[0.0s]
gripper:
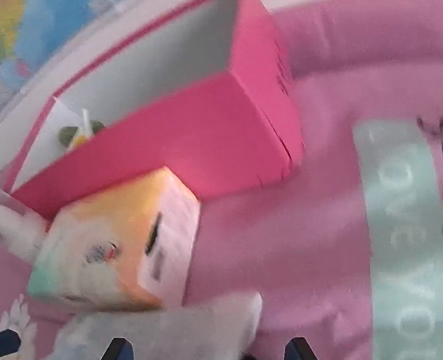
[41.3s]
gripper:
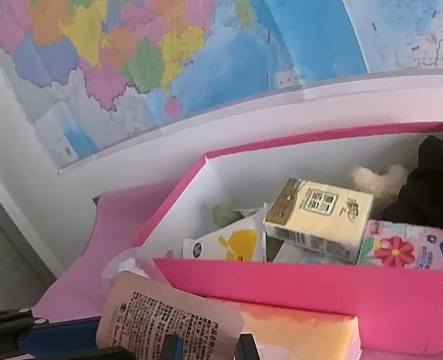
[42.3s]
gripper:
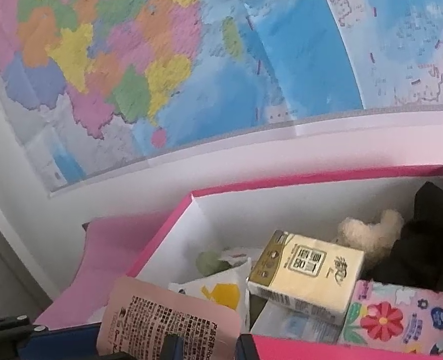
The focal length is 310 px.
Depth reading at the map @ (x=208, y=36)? 0.311 metres
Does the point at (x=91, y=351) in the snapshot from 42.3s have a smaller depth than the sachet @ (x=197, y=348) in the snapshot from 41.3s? no
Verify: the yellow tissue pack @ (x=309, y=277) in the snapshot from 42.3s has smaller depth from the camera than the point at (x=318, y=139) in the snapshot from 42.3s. yes
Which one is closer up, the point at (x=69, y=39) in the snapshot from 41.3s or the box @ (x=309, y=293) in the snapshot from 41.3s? the box @ (x=309, y=293) in the snapshot from 41.3s
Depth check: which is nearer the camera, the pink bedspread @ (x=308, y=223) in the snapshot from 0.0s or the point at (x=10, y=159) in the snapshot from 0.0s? the pink bedspread @ (x=308, y=223) in the snapshot from 0.0s
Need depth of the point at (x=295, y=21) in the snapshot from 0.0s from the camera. 0.275 metres
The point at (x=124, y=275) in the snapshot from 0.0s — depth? 0.152 metres
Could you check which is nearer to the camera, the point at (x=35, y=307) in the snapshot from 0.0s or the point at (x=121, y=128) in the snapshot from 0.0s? the point at (x=121, y=128) in the snapshot from 0.0s
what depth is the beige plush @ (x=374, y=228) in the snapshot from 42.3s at 0.220 metres
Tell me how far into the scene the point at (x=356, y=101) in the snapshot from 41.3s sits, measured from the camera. 0.303 metres
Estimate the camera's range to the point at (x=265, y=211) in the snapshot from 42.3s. 0.335 metres
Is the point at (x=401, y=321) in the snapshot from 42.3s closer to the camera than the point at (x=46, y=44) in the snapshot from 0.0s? yes
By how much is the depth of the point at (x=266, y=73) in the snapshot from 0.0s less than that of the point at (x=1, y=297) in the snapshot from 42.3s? 0.915 metres
